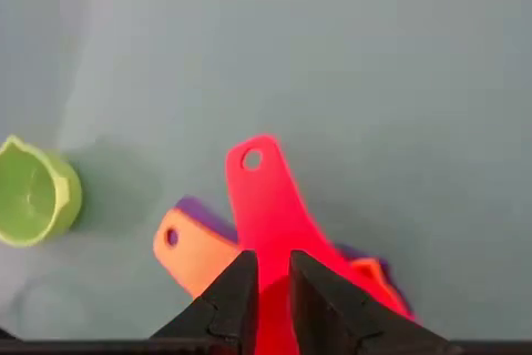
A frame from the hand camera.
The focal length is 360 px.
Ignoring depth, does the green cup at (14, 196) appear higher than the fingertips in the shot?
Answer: Yes.
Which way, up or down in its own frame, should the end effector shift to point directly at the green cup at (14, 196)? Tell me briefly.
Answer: Go down.
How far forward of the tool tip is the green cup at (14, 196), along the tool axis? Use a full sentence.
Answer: In the gripper's forward direction, the gap from the tips to the green cup at (14, 196) measures 14.0 cm.
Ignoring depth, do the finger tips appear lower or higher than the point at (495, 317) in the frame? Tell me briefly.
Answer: In the frame, the finger tips appear higher than the point at (495, 317).
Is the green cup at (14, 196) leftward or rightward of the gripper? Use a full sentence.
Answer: Aligning the TCP with the green cup at (14, 196) requires a shift to the left.
